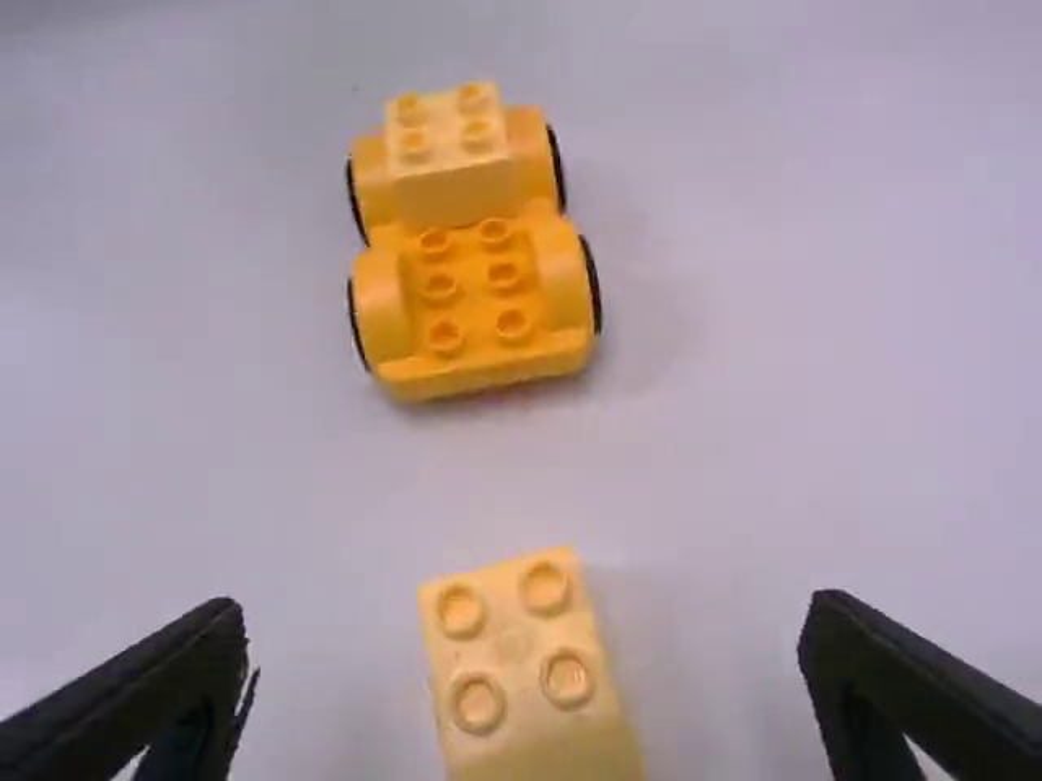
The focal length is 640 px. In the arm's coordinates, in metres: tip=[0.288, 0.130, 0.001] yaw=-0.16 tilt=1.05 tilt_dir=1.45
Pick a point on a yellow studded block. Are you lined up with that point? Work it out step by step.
Yellow studded block: at (526, 698)
Going straight down, the gripper lands at: (535, 661)
Error right in the picture ≈ -0.001 m
Error up in the picture ≈ -0.006 m
Picture right, in the arm's axes = (cos(yaw), sin(yaw)) = (cos(-0.16), sin(-0.16)) = (0.987, -0.159)
Picture up, in the arm's axes = (-sin(yaw), cos(yaw)) = (0.159, 0.987)
Move = error right × picture right + error up × picture up = -0.001 × (0.987, -0.159) + (-0.006) × (0.159, 0.987) = (-0.002, -0.006) m
Goal = tip + move = (0.288, 0.130) + (-0.002, -0.006) = (0.286, 0.124) m
Length of the move = √((-0.002)² + (-0.006)²) = 0.006 m
Lined up (within 0.02 m)? 0.006 < 0.02, so yes
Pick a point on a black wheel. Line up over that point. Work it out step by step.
Black wheel: at (591, 267)
Going straight down, the gripper lands at: (535, 661)
Error right in the picture ≈ 0.016 m
Error up in the picture ≈ 0.095 m
Picture right, in the arm's axes = (cos(yaw), sin(yaw)) = (cos(-0.16), sin(-0.16)) = (0.987, -0.159)
Picture up, in the arm's axes = (-sin(yaw), cos(yaw)) = (0.159, 0.987)
Move = error right × picture right + error up × picture up = 0.016 × (0.987, -0.159) + 0.095 × (0.159, 0.987) = (0.031, 0.091) m
Goal = tip + move = (0.288, 0.130) + (0.031, 0.091) = (0.319, 0.221) m
Length of the move = √(0.031² + 0.091²) = 0.096 m
Lined up before the move (within 0.02 m)? 0.096 ≥ 0.02, so no
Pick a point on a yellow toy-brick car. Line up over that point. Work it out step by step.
Yellow toy-brick car: at (472, 285)
Going straight down, the gripper lands at: (535, 661)
Error right in the picture ≈ -0.014 m
Error up in the picture ≈ 0.090 m
Picture right, in the arm's axes = (cos(yaw), sin(yaw)) = (cos(-0.16), sin(-0.16)) = (0.987, -0.159)
Picture up, in the arm's axes = (-sin(yaw), cos(yaw)) = (0.159, 0.987)
Move = error right × picture right + error up × picture up = -0.014 × (0.987, -0.159) + 0.090 × (0.159, 0.987) = (0.000, 0.091) m
Goal = tip + move = (0.288, 0.130) + (0.000, 0.091) = (0.288, 0.221) m
Length of the move = √(0.000² + 0.091²) = 0.091 m
Lined up before the move (within 0.02 m)? 0.091 ≥ 0.02, so no
